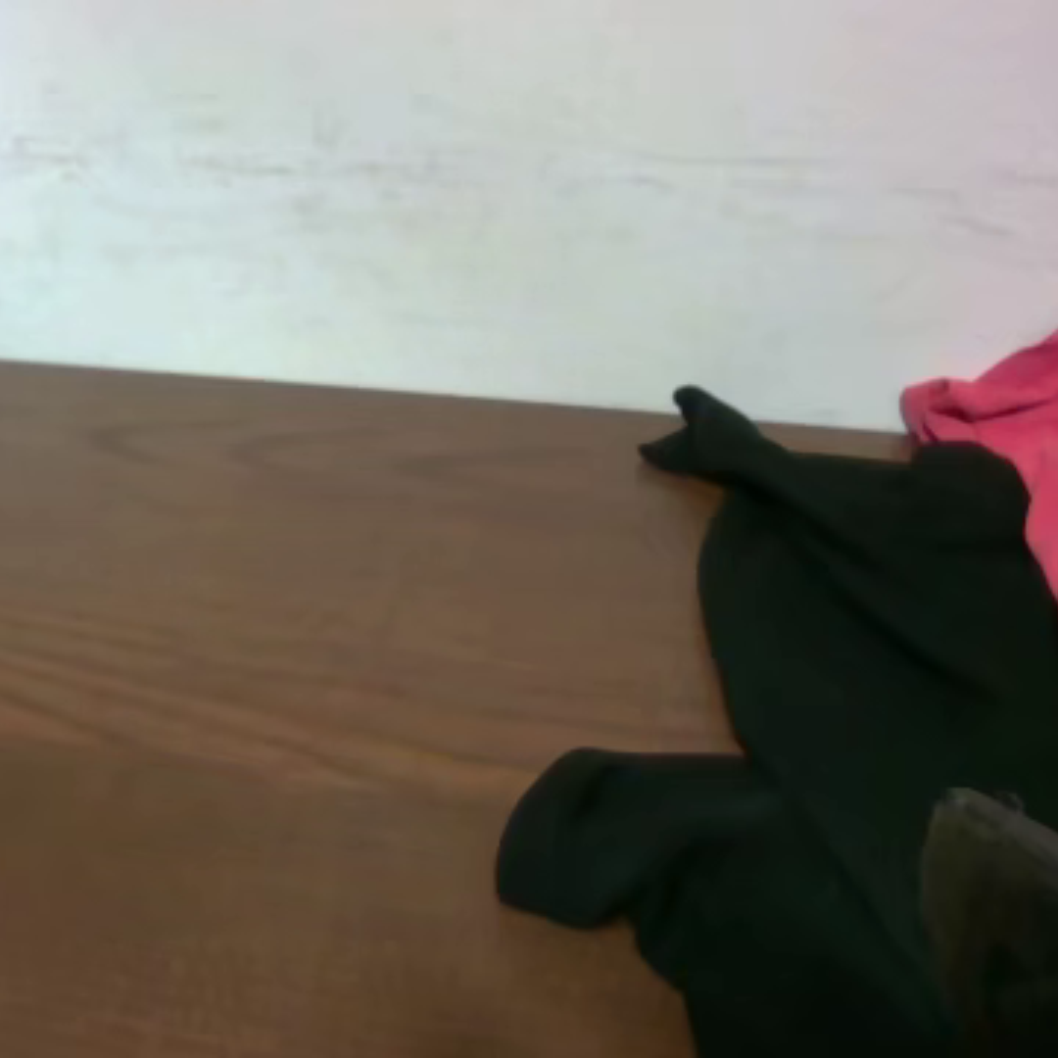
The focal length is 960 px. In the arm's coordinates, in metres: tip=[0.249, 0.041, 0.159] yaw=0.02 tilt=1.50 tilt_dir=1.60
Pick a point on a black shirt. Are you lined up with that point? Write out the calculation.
Black shirt: at (839, 733)
Spot straight below the gripper: below the picture
Error right in the picture ≈ 0.134 m
Error up in the picture ≈ 0.193 m
Picture right, in the arm's axes = (cos(yaw), sin(yaw)) = (cos(0.02), sin(0.02)) = (1.000, 0.020)
Picture up, in the arm's axes = (-sin(yaw), cos(yaw)) = (-0.020, 1.000)
Move = error right * picture right + error up * picture up = 0.134 * (1.000, 0.020) + 0.193 * (-0.020, 1.000) = (0.130, 0.196) m
Goal = tip + move = (0.249, 0.041) + (0.130, 0.196) = (0.379, 0.237) m
Distance to move = sqrt(0.130^2 + 0.196^2) = 0.235 m
Lined up (within 0.02 m)? 0.235 >= 0.02, so no
